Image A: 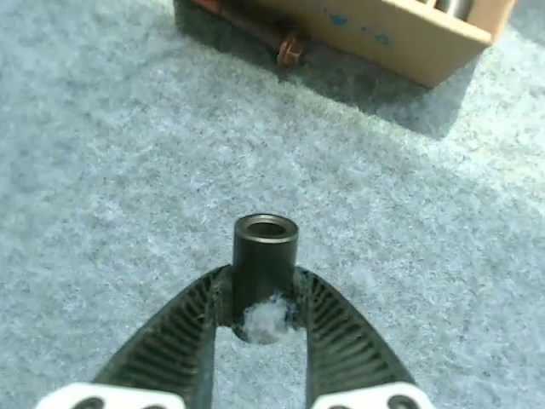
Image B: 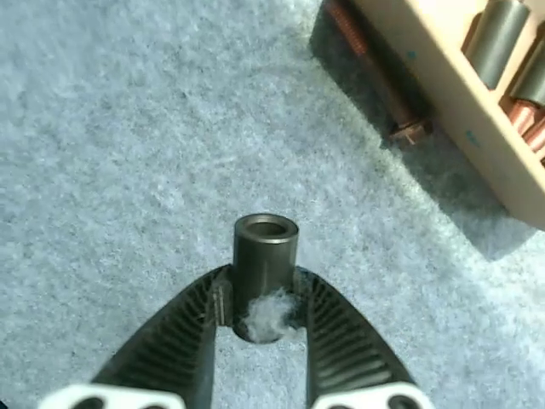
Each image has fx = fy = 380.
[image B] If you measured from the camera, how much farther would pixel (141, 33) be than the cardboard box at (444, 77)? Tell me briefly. Around 26 mm, I think.
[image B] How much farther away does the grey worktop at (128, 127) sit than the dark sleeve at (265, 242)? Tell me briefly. 76 mm more distance.
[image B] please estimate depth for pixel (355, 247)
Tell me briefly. Roughly 202 mm from the viewpoint.
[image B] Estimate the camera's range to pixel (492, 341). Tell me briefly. About 222 mm from the camera.
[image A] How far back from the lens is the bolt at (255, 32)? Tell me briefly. Depth: 190 mm.
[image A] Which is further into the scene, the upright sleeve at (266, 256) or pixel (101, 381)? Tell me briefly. I think the upright sleeve at (266, 256).
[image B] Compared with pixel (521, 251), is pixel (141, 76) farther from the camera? no
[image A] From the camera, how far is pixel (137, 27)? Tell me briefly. Approximately 196 mm.
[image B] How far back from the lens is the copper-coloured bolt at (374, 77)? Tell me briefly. I'd say 172 mm.
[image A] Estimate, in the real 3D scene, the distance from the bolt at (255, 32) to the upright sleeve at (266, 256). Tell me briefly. About 130 mm, straight-line.
